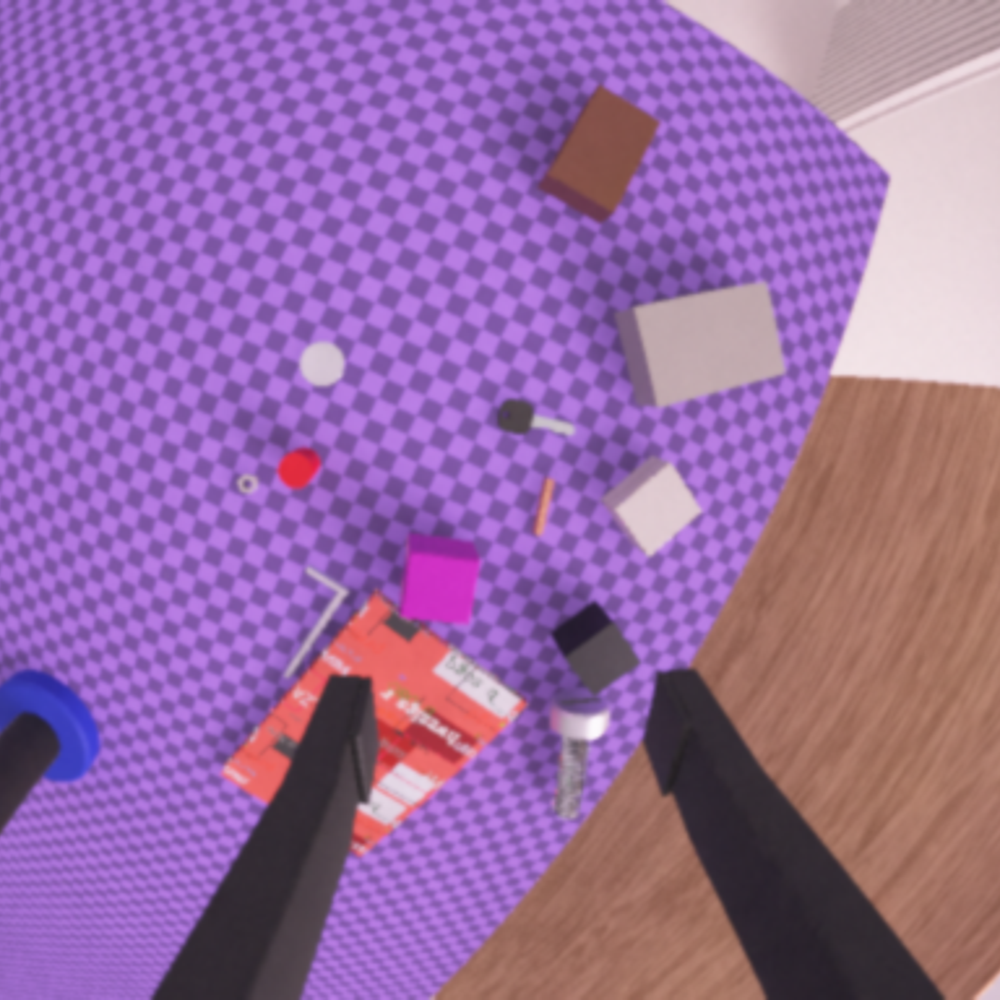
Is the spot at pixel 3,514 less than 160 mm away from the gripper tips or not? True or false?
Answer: false
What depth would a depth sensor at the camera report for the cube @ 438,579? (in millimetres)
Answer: approximately 297 mm
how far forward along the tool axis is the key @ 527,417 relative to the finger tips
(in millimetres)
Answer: approximately 229 mm
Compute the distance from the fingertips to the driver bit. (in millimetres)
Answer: approximately 227 mm
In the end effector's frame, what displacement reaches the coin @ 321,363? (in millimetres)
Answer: left: 87 mm, then up: 44 mm, then forward: 223 mm
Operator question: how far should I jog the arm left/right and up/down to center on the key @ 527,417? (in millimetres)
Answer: right: 25 mm, then up: 12 mm
